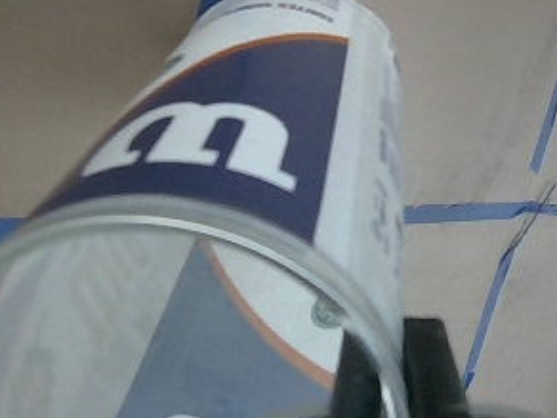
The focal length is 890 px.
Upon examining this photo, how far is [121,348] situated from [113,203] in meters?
0.071

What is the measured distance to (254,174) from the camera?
147mm

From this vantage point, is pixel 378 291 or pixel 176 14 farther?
pixel 176 14

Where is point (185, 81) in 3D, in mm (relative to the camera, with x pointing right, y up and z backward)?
(-19, 27, -185)

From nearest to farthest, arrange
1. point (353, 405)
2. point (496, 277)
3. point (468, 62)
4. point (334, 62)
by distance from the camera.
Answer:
point (353, 405)
point (334, 62)
point (468, 62)
point (496, 277)

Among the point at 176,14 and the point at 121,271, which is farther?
the point at 176,14

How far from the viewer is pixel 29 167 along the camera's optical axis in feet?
0.993

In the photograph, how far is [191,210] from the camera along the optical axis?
0.140 metres

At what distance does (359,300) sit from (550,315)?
467mm

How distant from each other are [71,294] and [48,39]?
12.4 cm

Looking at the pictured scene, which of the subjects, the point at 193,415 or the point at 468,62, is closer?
the point at 193,415

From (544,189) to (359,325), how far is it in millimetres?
400

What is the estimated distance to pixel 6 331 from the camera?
186 millimetres

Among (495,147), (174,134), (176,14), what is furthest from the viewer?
(495,147)

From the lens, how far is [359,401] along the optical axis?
0.134 meters

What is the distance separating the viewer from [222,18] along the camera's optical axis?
0.226 metres

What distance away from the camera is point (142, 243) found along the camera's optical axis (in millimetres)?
203

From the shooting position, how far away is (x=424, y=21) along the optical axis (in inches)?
15.50

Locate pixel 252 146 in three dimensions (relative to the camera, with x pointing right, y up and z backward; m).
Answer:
(-0.004, 0.011, -0.155)

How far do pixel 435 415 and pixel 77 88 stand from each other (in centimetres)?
20.7

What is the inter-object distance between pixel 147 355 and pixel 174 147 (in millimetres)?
74

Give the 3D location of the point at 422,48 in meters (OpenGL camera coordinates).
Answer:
(0.065, 0.073, -0.400)

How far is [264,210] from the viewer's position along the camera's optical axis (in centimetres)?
14.0
